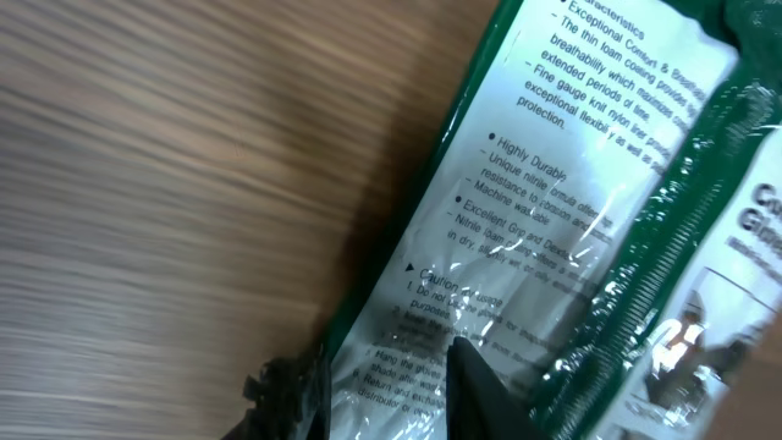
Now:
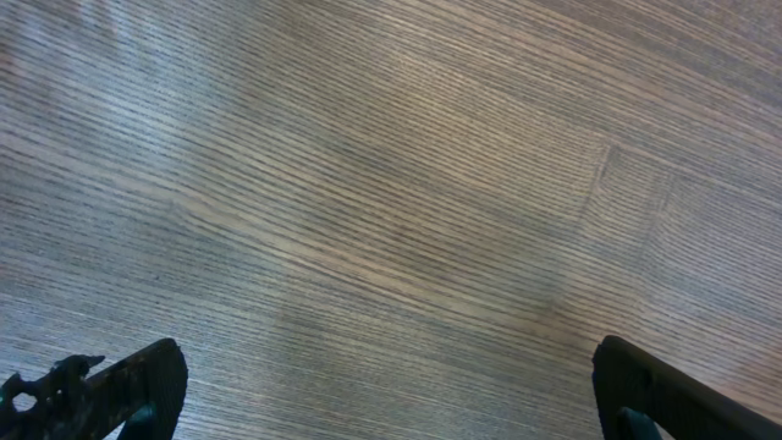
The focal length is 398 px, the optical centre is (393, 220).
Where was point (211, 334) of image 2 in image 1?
[98, 318]
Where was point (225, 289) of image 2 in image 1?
[113, 237]
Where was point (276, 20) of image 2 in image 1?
out of view
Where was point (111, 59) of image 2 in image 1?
out of view
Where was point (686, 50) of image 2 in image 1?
out of view
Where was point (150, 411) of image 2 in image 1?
on the gripper
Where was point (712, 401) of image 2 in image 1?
on the gripper
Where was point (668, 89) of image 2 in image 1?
out of view
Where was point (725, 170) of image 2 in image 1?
out of view
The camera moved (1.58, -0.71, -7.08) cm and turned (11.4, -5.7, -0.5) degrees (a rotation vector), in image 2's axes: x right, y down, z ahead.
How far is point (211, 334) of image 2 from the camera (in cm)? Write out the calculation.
In image 1: (98, 318)
Lens distortion: small
Without the rotation = (98, 318) rotated by (-11.4, 5.7, 0.5) degrees = (137, 395)
Disparity in x = 137 - 211 = -74 px
Pixels from centre = 137 - 393 = -256 px
Depth = (focal length * move right - pixels from centre * move ahead) / disparity = (398 * 1.58 - (-256) * (-7.08)) / (-74) = (628.84 - 1812.48) / (-74) = -1183.64 / (-74) = 16.0 cm
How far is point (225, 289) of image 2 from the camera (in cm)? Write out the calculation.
In image 1: (113, 237)
Lens distortion: small
Without the rotation = (113, 237) rotated by (-11.4, 5.7, 0.5) degrees = (162, 312)
Disparity in x = 162 - 225 = -63 px
Pixels from centre = 162 - 393 = -231 px
Depth = (focal length * move right - pixels from centre * move ahead) / disparity = (398 * 1.58 - (-231) * (-7.08)) / (-63) = (628.84 - 1635.48) / (-63) = -1006.64 / (-63) = 16.0 cm
